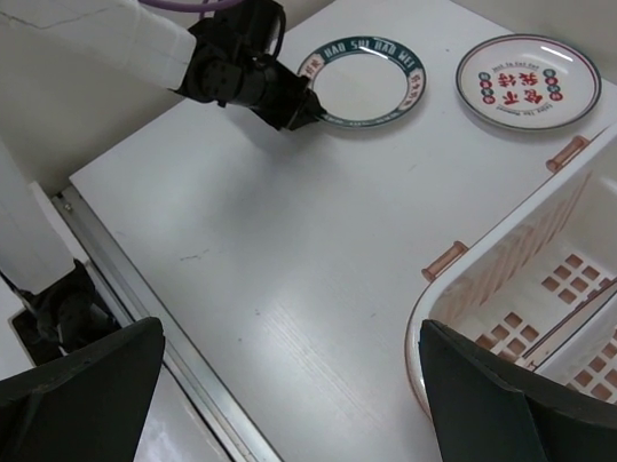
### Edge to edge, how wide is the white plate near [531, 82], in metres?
0.197 m

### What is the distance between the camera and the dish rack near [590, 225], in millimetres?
499 mm

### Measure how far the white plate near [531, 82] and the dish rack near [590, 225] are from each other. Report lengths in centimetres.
28.4 cm

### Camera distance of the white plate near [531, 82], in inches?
26.2 in

